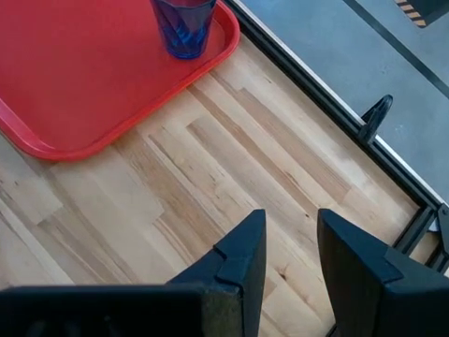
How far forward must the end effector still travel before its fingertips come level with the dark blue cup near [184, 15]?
The dark blue cup near [184, 15] is 12.6 inches ahead.
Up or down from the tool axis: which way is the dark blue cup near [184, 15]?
In the end effector's frame, the vertical direction toward the dark blue cup near [184, 15] is up.
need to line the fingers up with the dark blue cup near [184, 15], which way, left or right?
Left, I think.
